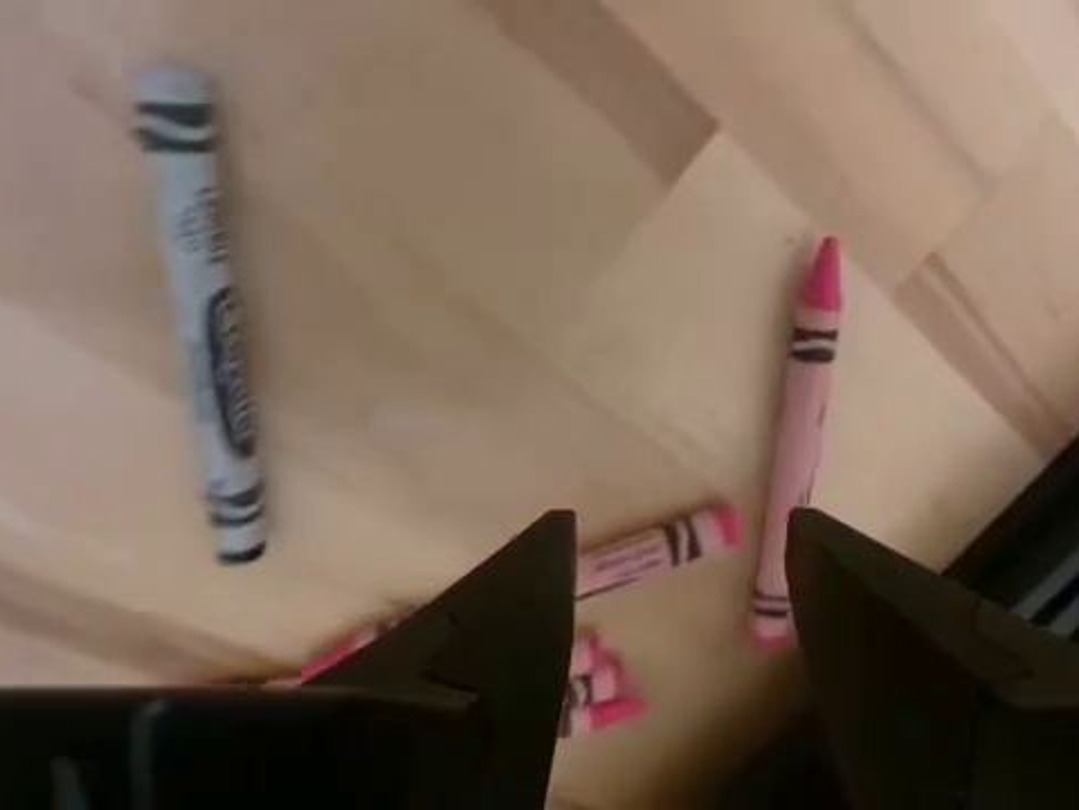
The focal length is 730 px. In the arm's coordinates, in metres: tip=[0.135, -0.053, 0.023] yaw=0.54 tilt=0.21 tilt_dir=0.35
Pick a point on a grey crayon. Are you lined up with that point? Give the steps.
Grey crayon: pixel (171, 109)
Going straight down, the gripper lands at: (638, 437)
Offset right in the image ≈ -0.070 m
Offset up in the image ≈ 0.058 m
Image right, in the arm's axes = (cos(yaw), sin(yaw)) = (cos(0.54), sin(0.54)) = (0.858, 0.514)
Image up, in the arm's axes = (-sin(yaw), cos(yaw)) = (-0.514, 0.858)
Move = offset right × image right + offset up × image up = -0.070 × (0.858, 0.514) + 0.058 × (-0.514, 0.858) = (-0.090, 0.014) m
Target = tip + move = (0.135, -0.053) + (-0.090, 0.014) = (0.045, -0.039) m
Distance to move = √((-0.090)² + 0.014²) = 0.091 m
Lined up (within 0.02 m)? 0.091 ≥ 0.02, so no
